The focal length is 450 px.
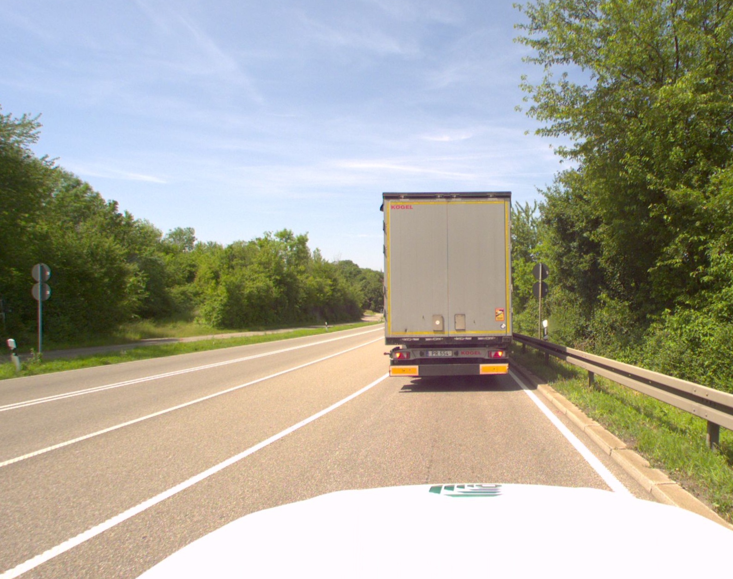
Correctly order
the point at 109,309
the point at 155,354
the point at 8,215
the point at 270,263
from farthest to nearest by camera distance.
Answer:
the point at 270,263 → the point at 109,309 → the point at 8,215 → the point at 155,354

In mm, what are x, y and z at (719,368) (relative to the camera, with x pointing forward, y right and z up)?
(6837, 6276, -1370)

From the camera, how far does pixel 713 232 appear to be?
809 cm

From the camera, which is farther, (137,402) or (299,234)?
(299,234)

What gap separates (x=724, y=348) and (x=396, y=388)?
6.38m

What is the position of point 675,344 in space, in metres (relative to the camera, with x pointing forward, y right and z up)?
(8.20, 6.43, -1.12)

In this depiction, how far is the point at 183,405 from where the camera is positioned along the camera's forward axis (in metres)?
8.57

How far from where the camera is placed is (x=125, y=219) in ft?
172

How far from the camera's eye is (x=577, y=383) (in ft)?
25.5

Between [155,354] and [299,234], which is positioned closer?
[155,354]

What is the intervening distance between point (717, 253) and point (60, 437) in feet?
35.4

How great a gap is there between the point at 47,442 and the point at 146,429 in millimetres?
1017

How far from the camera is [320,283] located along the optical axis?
256ft

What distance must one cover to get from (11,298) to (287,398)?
919 inches

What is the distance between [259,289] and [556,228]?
41.9m

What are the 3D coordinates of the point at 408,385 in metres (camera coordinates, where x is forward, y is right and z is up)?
(9.66, 0.97, -2.06)

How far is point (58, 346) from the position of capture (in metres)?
26.2

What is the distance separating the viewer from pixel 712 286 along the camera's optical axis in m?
8.43

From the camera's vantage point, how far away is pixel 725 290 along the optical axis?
6.85m

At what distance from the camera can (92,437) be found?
21.2ft

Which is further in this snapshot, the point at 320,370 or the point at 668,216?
the point at 320,370

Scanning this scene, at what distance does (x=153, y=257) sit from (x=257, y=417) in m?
47.0

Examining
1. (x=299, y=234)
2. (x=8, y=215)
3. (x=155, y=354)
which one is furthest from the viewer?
(x=299, y=234)
